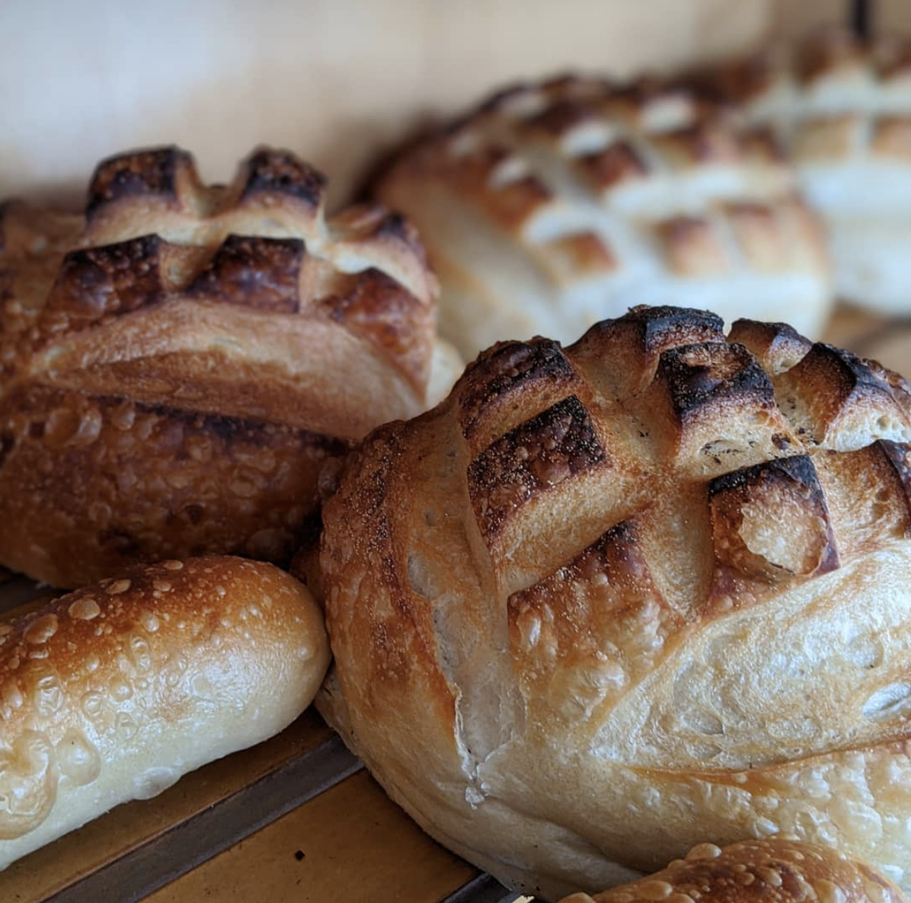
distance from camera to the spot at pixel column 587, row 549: 47.7 centimeters
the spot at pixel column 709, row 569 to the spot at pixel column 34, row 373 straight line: 24.1 centimeters
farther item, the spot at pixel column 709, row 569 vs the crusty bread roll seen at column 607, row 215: the crusty bread roll seen at column 607, row 215
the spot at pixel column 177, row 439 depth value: 56.2 centimeters
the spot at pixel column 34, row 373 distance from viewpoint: 57.3 centimeters
